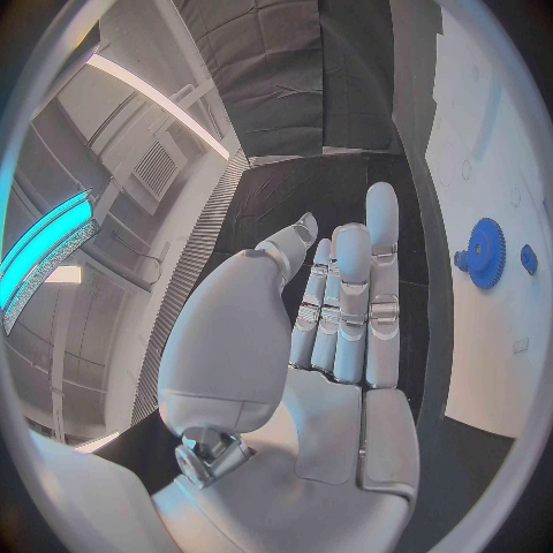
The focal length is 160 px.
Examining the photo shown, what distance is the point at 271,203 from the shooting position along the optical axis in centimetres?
106.6

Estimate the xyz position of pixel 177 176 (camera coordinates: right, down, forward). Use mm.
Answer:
(-1387, -1106, 1712)

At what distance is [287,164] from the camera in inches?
44.41

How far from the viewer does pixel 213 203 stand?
1456mm

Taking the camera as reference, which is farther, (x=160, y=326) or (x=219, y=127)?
(x=219, y=127)

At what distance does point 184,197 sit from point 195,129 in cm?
66.1

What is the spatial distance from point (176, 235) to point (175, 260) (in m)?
0.257

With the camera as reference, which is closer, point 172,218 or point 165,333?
point 165,333

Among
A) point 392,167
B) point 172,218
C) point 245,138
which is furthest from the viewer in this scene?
point 172,218

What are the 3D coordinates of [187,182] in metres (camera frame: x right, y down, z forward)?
(-1.187, -0.982, 1.675)

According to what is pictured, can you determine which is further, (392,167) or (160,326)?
(160,326)

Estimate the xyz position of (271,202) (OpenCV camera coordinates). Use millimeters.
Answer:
(-56, -432, 1068)

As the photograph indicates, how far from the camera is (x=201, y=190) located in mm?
1580

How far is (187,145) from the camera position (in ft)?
5.342

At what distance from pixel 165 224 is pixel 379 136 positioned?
7.019ft

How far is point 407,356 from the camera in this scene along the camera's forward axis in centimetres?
54.3

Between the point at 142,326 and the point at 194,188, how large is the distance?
4.458ft

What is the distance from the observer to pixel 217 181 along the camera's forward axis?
158.1 centimetres

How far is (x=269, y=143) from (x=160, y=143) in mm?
1366

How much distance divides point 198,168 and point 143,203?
807 millimetres

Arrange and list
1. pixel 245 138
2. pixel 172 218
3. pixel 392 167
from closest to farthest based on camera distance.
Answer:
1. pixel 392 167
2. pixel 245 138
3. pixel 172 218

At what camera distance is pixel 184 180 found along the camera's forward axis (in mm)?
1700

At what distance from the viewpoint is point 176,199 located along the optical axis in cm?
160.0
